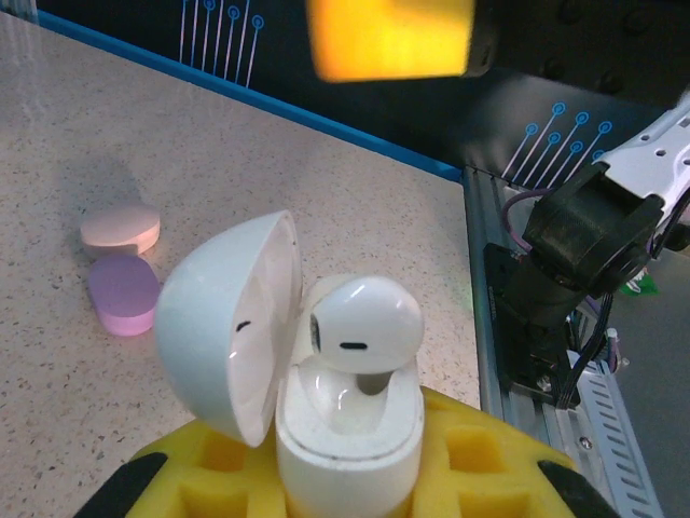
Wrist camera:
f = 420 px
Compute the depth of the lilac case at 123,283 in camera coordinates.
27.6 centimeters
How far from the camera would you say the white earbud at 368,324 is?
5.7 centimeters
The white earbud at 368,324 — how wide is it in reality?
1.6 centimeters
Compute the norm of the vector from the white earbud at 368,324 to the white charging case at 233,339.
1.8 centimeters
